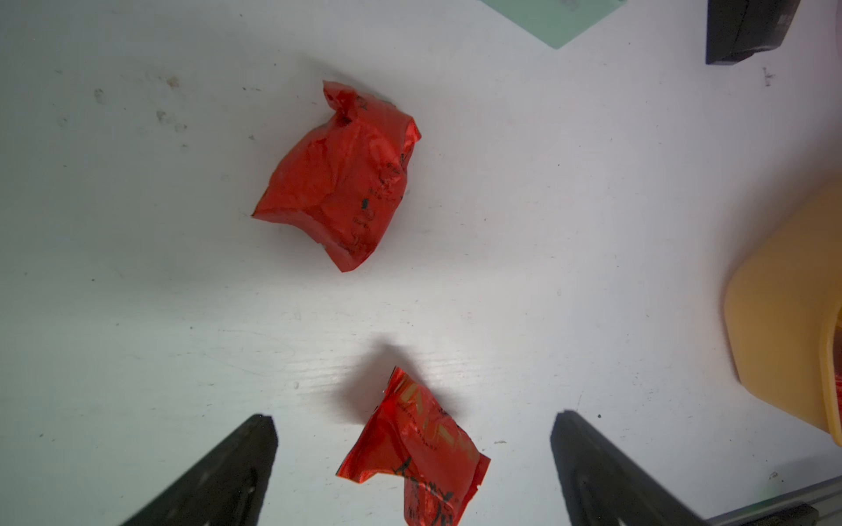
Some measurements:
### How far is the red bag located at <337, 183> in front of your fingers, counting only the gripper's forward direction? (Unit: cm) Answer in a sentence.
The red bag located at <337, 183> lies ahead of the gripper tips, along the gripper axis, by 6.5 cm.

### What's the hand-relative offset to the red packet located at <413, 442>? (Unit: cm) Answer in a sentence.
Seen from the gripper's frame, the fingertips reach the red packet located at <413, 442> by moving 0.2 cm to the left, 5.1 cm down and 2.8 cm forward.

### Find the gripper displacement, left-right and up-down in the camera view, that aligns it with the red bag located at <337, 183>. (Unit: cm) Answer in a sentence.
For the TCP to aim directly at the red bag located at <337, 183>, the required in-plane correction is 3.4 cm to the left and 5.8 cm up.

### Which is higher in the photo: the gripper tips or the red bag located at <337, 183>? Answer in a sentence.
The red bag located at <337, 183> is higher in the photo.

